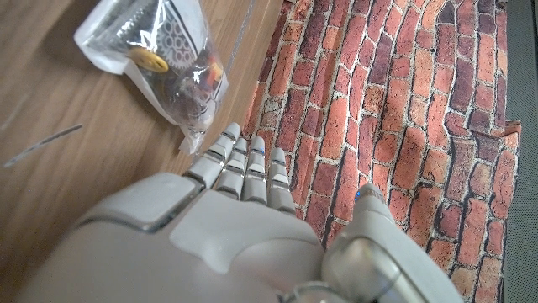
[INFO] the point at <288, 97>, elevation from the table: 11.7 centimetres.
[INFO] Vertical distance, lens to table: 12.3 centimetres.
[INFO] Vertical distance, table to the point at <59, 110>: 0.0 centimetres.
